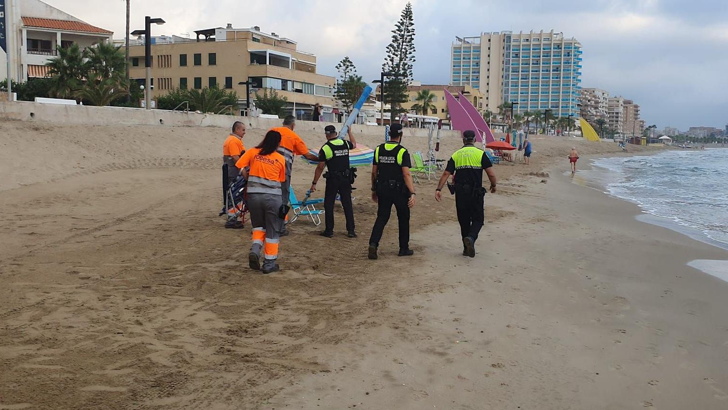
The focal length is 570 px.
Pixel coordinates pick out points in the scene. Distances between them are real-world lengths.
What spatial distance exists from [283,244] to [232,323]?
113 inches

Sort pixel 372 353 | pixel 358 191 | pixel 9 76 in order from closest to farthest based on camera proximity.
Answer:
pixel 372 353, pixel 358 191, pixel 9 76

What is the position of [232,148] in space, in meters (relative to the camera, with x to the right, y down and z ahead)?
(-1.89, -0.81, 8.26)

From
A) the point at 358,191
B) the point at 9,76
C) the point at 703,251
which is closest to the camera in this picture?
the point at 703,251

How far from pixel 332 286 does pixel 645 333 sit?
2837 mm

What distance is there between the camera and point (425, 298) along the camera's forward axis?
5.23 meters

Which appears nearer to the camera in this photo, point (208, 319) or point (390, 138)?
point (208, 319)

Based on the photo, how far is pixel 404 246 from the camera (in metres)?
6.96

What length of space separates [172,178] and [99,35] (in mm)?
37268

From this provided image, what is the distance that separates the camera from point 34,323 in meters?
4.16

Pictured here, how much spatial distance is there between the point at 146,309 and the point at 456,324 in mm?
2502

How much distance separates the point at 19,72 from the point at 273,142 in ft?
146

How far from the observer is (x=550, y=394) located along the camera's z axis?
341 centimetres

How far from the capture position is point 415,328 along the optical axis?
444cm

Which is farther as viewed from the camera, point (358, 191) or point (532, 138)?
point (532, 138)

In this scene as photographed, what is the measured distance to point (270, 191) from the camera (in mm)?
5888

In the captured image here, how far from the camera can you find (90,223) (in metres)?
8.59

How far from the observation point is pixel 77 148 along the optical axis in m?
15.6

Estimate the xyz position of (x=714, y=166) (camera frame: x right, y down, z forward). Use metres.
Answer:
(29.79, -3.30, 46.85)

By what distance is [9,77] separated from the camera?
23113mm

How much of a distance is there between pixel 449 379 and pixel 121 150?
1554 cm

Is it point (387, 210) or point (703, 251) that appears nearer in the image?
point (387, 210)

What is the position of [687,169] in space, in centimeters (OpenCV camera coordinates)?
(2294, -249, 3923)
